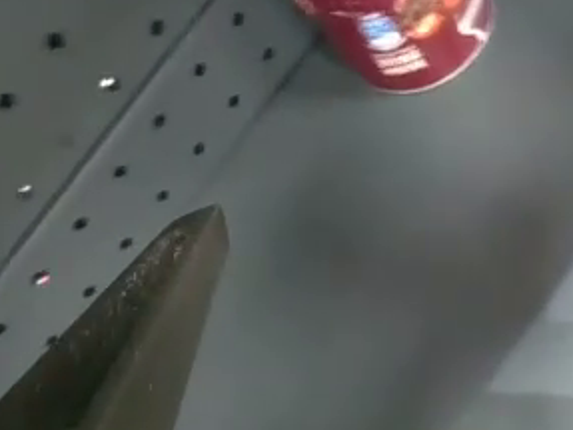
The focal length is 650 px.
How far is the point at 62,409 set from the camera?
0.09 m

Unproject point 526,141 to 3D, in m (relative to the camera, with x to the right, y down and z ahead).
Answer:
(0.091, -0.029, 0.239)

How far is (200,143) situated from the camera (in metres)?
0.28

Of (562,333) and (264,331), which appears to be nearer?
(562,333)

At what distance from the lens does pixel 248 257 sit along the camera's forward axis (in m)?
0.28

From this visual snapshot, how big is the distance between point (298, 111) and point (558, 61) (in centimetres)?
11.0

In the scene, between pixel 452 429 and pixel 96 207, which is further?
pixel 96 207

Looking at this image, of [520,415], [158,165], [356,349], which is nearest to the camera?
[520,415]

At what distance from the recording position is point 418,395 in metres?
0.23

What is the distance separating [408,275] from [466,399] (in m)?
0.05

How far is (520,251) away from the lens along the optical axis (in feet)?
0.74

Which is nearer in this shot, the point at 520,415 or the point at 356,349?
the point at 520,415

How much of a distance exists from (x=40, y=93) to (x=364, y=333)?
0.13 meters

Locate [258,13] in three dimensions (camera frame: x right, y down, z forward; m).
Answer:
(-0.009, -0.079, 0.272)

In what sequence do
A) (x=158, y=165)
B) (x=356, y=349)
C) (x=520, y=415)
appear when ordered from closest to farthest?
(x=520, y=415)
(x=356, y=349)
(x=158, y=165)

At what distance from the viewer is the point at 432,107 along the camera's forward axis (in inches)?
10.30

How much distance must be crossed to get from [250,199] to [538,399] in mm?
144

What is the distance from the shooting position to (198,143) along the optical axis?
0.934 ft

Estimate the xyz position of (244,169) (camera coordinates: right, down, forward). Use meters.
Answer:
(-0.016, -0.019, 0.292)

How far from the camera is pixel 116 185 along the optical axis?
0.888 feet

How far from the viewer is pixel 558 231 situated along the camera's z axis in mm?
222

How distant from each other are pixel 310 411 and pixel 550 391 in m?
0.09
